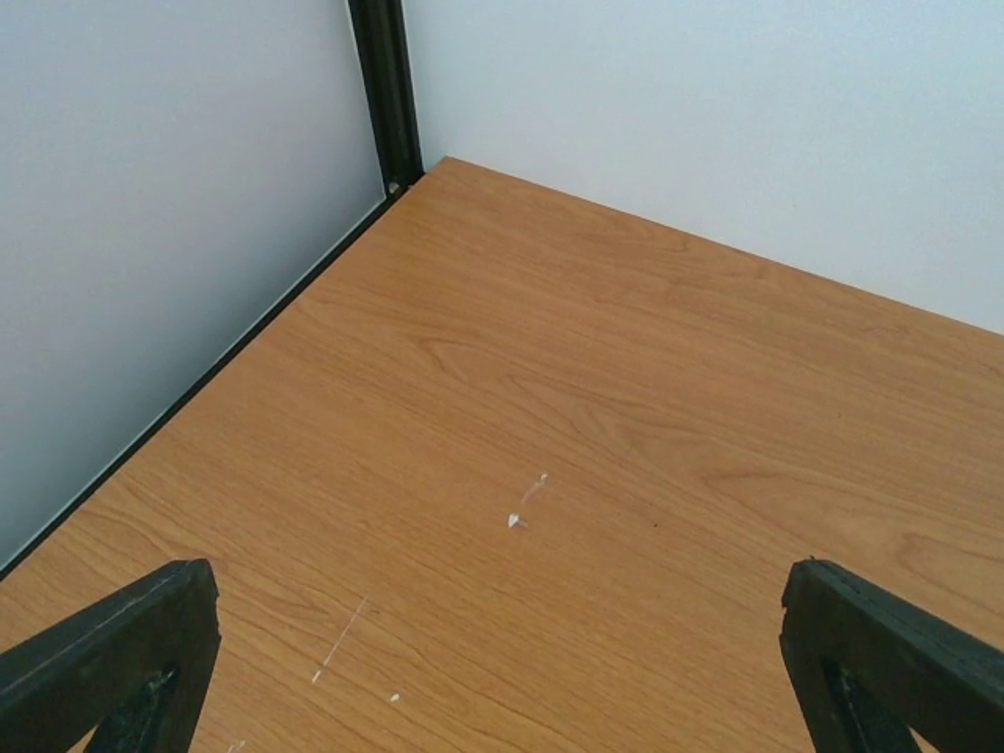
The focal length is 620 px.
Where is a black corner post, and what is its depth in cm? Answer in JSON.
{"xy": [388, 90], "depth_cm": 51.2}
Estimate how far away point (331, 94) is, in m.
0.486
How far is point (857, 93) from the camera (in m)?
0.365
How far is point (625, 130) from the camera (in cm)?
45.8
